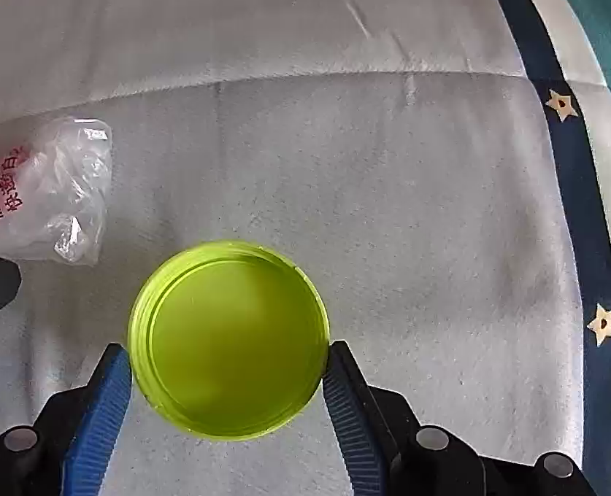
the round lime-green plastic lid @ (231, 338) depth from viewpoint - 12 centimeters
depth of point (312, 109) - 17 centimeters
direct distance the round lime-green plastic lid @ (231, 338)–point (262, 360) - 1 centimeter
depth to point (218, 83) - 18 centimeters
